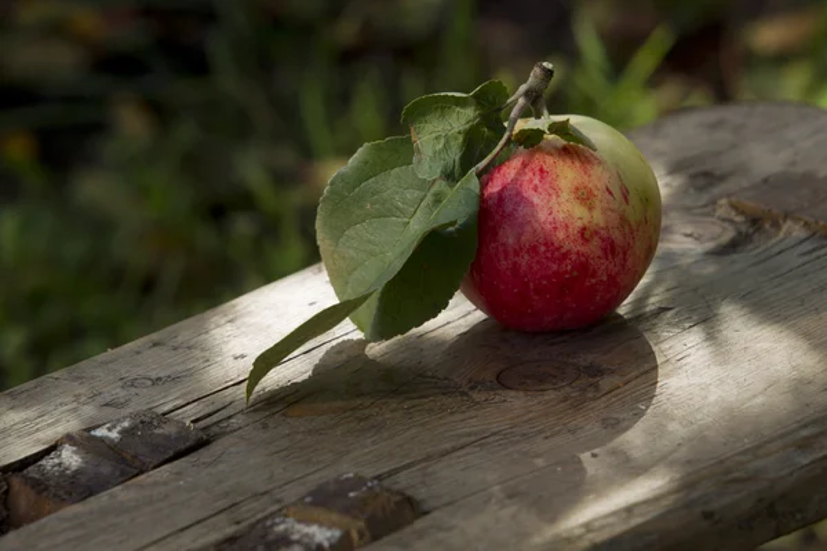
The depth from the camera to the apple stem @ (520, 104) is 66.5 centimeters.
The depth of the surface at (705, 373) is 64.0 centimeters.
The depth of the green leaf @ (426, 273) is 64.5 centimeters.
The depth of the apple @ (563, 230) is 65.6 centimeters.
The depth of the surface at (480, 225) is 66.5 centimeters.
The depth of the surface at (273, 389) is 65.8 centimeters.
